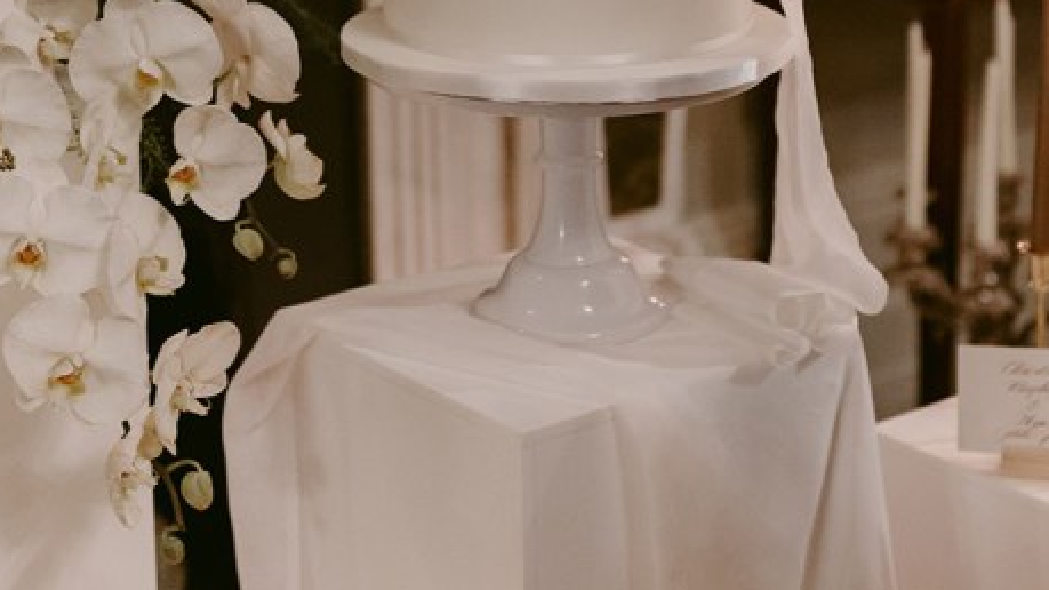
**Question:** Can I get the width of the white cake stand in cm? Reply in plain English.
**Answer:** Maybe 28 cm.

